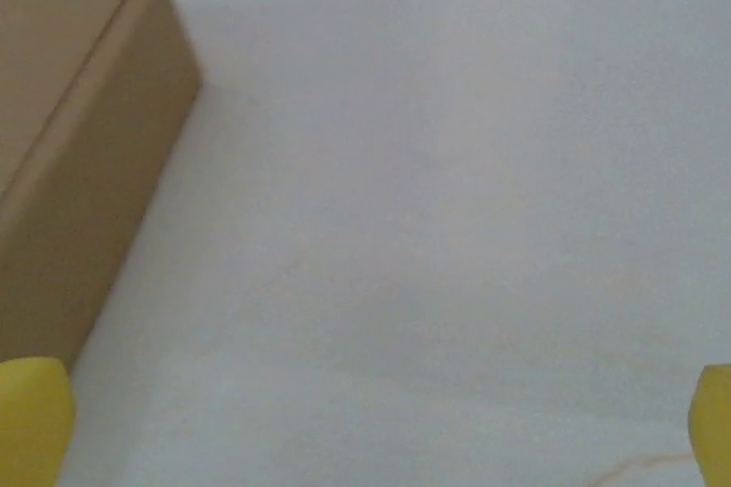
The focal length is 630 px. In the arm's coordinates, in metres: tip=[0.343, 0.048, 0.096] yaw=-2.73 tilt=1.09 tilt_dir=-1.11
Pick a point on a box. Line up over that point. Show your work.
Box: at (30, 97)
Going straight down, the gripper lands at: (407, 481)
Error right in the picture ~ -0.105 m
Error up in the picture ~ 0.096 m
Picture right, in the arm's axes = (cos(yaw), sin(yaw)) = (cos(-2.73), sin(-2.73)) = (-0.916, -0.400)
Picture up, in the arm's axes = (-sin(yaw), cos(yaw)) = (0.400, -0.916)
Move = error right * picture right + error up * picture up = -0.105 * (-0.916, -0.400) + 0.096 * (0.400, -0.916) = (0.135, -0.046) m
Target = tip + move = (0.343, 0.048) + (0.135, -0.046) = (0.478, 0.002) m
Distance to move = sqrt(0.135**2 + (-0.046)**2) = 0.143 m
Lined up before the move (within 0.02 m)? 0.143 >= 0.02, so no
